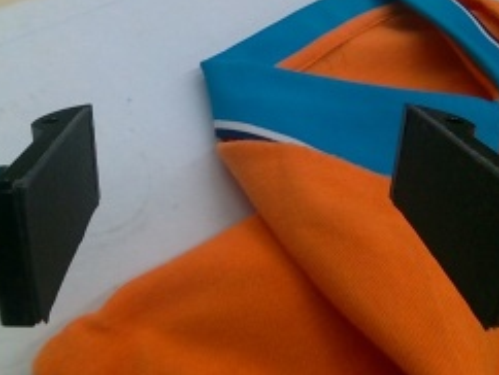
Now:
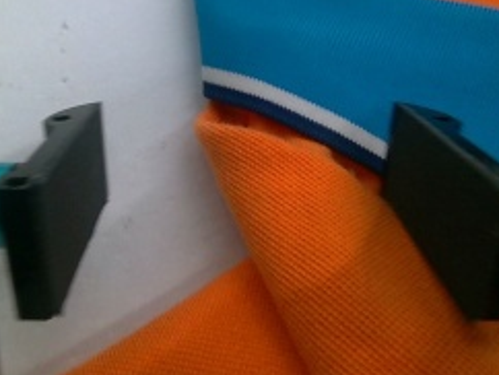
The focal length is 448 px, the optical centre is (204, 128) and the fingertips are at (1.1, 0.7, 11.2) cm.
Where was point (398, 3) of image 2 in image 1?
[324, 86]
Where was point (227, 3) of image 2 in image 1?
[227, 85]
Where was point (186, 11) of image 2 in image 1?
[202, 90]
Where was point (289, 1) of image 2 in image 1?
[262, 84]
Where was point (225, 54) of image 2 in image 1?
[228, 111]
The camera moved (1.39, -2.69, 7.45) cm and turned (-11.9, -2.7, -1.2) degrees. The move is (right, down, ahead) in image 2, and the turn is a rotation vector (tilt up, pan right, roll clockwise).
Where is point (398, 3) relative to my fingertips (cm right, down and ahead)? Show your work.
Match in image 1: (324, 86)
Lens distortion: small
Corrected for the turn = (324, 86) rotated by (11.9, 2.7, 1.2) degrees = (355, -10)
Parallax in x = 355 - 398 = -43 px
Pixels from centre = 355 - 204 = 151 px
Depth = (focal length · move right - pixels from centre · move ahead) / parallax = (448 · 1.39 - 151 · 7.45) / (-43) = (622.72 - 1124.95) / (-43) = -502.23 / (-43) = 11.7 cm
Right of the camera = (x - centre x) · depth / focal length = (398 - 204) · 11.7 / 448 = 5.1 cm
Down from the camera = (y - centre y) · depth / focal length = (3 - 128) · 11.7 / 448 = -3.3 cm
From the fingertips = (right, down, depth) - fingertips = (5.1, -3.3, 11.7) - (1.1, 0.7, 11.2) = (4.0, -4.0, 0.5) cm
If I closed now, would that point be between the fingertips? no
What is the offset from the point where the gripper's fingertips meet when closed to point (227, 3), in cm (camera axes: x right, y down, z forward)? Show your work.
Match in image 1: (227, 85)
Lens distortion: small
Corrected for the turn = (227, 85) rotated by (11.9, 2.7, 1.2) degrees = (252, -12)
Parallax in x = 252 - 227 = 25 px
Pixels from centre = 252 - 204 = 48 px
Depth = (focal length · move right - pixels from centre · move ahead) / parallax = (448 · 1.39 - 48 · 7.45) / 25 = (622.72 - 357.6) / 25 = 265.12 / 25 = 10.6 cm
Right of the camera = (x - centre x) · depth / focal length = (227 - 204) · 10.6 / 448 = 0.5 cm
Down from the camera = (y - centre y) · depth / focal length = (3 - 128) · 10.6 / 448 = -3.0 cm
From the fingertips = (right, down, depth) - fingertips = (0.5, -3.0, 10.6) - (1.1, 0.7, 11.2) = (-0.6, -3.7, -0.6) cm
If I closed now, would that point be between the fingertips? no
